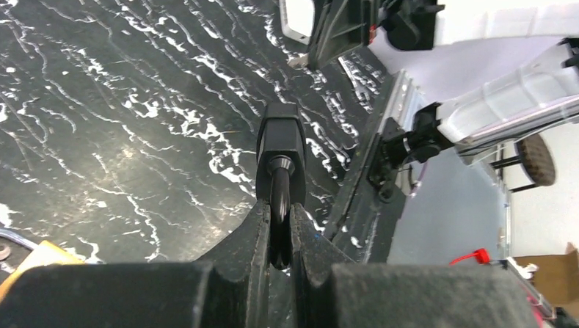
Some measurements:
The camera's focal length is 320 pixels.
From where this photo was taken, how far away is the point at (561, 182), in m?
2.164m
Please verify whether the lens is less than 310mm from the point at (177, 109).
No
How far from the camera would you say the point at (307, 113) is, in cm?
58.8cm
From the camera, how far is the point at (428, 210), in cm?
72.7cm
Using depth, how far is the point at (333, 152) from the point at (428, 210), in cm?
29.9cm
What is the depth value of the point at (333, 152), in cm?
59.7cm
